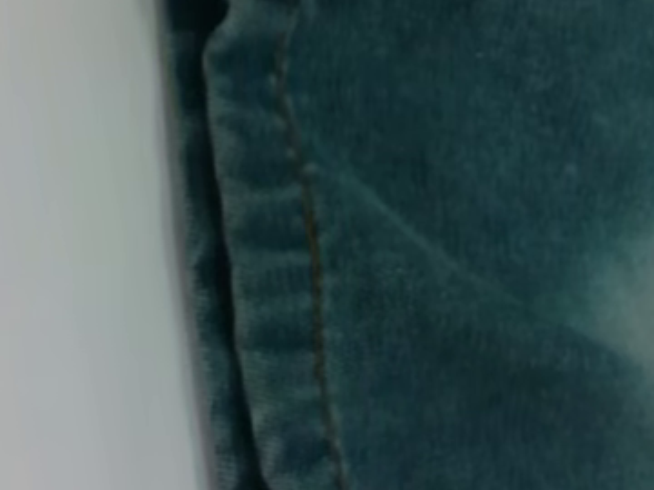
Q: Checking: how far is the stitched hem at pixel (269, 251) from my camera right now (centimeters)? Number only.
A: 19.1
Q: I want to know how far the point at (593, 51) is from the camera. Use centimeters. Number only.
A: 23.9
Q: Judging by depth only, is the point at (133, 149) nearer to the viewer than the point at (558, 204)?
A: yes
